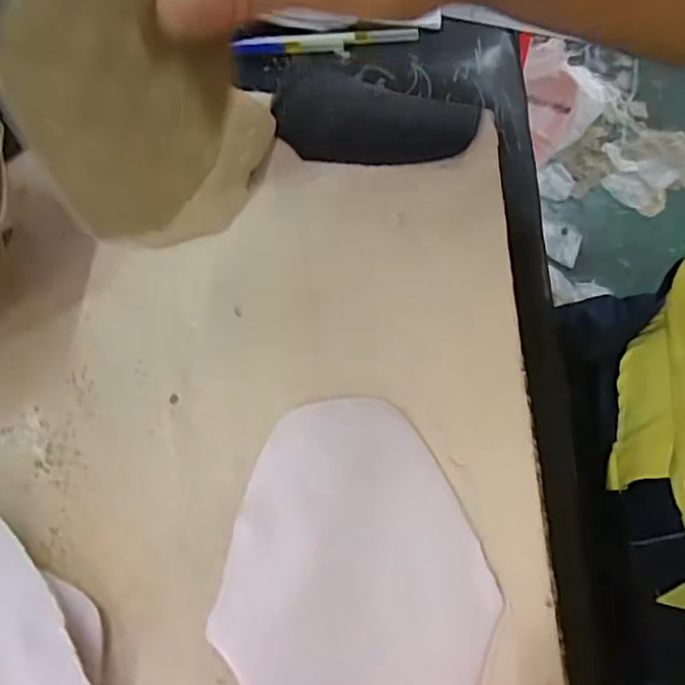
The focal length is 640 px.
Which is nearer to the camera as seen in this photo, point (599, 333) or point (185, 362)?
point (185, 362)

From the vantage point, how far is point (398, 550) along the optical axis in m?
0.210

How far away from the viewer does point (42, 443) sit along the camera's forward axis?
22.6 centimetres

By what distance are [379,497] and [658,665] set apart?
0.187 m

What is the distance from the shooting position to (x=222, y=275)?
0.266 meters

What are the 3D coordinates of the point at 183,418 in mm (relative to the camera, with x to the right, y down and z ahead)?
(-59, 28, 233)

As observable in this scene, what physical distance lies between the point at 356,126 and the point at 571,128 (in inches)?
29.66

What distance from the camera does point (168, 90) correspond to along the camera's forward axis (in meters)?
0.212

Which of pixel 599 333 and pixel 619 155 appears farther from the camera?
pixel 619 155

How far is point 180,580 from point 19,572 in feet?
0.160

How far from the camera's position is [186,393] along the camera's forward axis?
0.238m

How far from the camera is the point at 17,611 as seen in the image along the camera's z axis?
7.43 inches

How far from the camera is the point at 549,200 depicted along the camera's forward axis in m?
1.390

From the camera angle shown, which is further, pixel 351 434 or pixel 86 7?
pixel 351 434

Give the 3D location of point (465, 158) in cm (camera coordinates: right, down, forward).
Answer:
(6.0, -9.0, 31.1)

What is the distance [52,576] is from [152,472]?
0.146 feet

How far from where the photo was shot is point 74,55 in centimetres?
18.2

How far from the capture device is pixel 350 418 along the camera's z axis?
0.768ft

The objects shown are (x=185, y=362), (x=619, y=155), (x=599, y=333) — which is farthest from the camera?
(x=619, y=155)

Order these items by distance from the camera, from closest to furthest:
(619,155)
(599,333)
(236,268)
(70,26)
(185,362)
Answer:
1. (70,26)
2. (185,362)
3. (236,268)
4. (599,333)
5. (619,155)

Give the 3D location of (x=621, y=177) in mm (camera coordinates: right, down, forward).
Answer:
(635, -377, 1463)

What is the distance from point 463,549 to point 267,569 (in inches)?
2.58

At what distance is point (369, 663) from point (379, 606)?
16 mm
